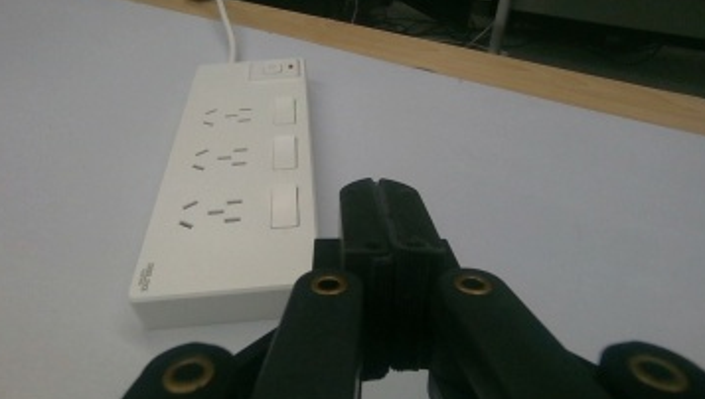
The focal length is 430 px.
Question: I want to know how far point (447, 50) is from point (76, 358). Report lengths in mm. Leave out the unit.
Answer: 393

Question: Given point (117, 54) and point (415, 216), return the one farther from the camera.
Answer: point (117, 54)

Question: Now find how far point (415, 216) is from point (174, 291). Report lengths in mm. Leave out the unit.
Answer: 140

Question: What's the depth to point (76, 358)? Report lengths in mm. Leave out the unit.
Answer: 188

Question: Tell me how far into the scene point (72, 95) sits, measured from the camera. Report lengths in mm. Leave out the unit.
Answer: 344

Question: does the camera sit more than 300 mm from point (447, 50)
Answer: Yes.

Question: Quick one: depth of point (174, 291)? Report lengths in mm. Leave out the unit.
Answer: 187

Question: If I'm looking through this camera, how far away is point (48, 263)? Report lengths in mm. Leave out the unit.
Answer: 223

